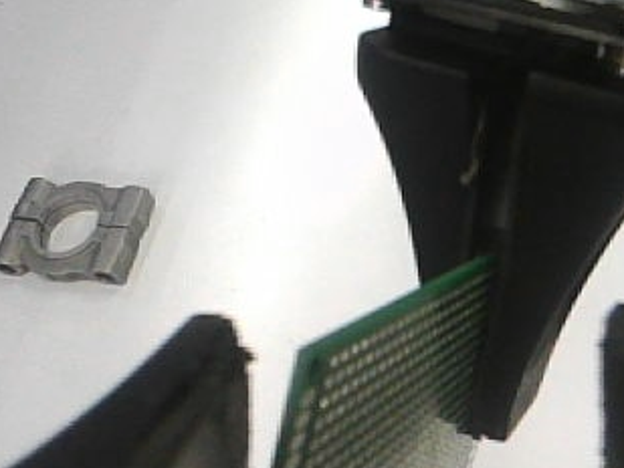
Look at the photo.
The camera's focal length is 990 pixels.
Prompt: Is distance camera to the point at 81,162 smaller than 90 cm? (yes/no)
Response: yes

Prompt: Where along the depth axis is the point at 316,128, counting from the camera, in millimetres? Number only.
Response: 406

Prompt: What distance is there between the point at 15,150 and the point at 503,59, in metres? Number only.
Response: 0.324

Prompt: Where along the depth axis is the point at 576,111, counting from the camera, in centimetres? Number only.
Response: 14.0

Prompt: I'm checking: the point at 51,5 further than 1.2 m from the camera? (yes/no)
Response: no

